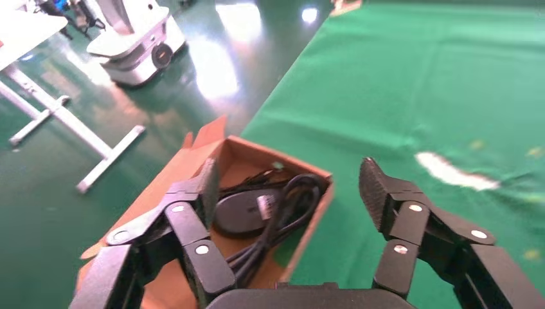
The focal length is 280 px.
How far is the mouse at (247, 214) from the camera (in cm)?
39.8
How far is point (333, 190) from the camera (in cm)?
39.0
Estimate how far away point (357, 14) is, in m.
0.617
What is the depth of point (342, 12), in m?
0.633
